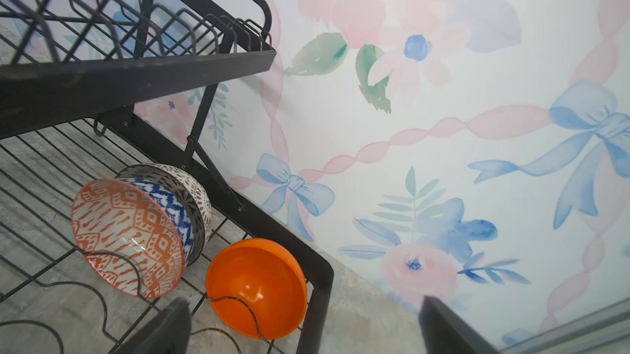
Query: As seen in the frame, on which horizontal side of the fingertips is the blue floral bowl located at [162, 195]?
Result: left
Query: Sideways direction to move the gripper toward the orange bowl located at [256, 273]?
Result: left
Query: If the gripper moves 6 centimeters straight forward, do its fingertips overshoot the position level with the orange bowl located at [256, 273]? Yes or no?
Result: no
